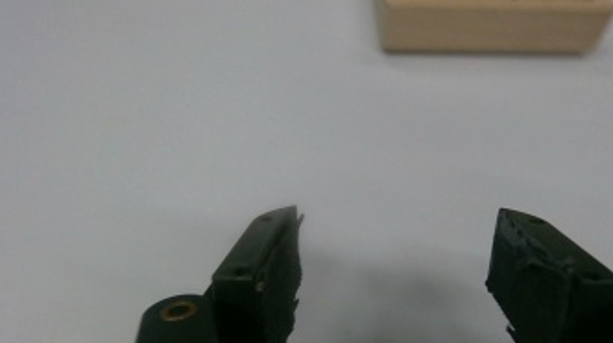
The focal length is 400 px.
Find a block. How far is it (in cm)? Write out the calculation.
Location: (425, 24)
Edges: (379, 26), (606, 26)
Size in the image = 606 - 379 = 227 px
Physical size ≈ 12.0 cm
Depth = focal length × physical size / size in the image = 400 × 12.0 / 227 = 21.1 cm
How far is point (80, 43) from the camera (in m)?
0.215
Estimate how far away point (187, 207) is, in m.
0.157
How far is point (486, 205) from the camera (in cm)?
16.5
